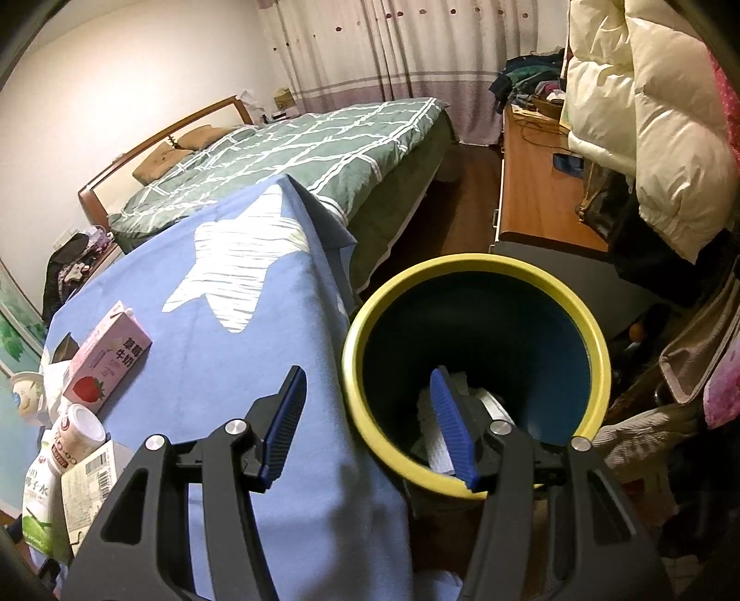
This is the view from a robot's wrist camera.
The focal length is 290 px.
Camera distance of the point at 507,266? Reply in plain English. The point at 507,266 sits about 0.27 meters away.
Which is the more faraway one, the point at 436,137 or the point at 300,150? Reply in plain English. That would be the point at 436,137.
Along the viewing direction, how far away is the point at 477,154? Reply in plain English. That's 2.24 meters.
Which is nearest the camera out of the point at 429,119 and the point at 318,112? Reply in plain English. The point at 429,119, by the look of it.
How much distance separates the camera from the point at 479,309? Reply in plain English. It's roughly 0.31 meters from the lens.
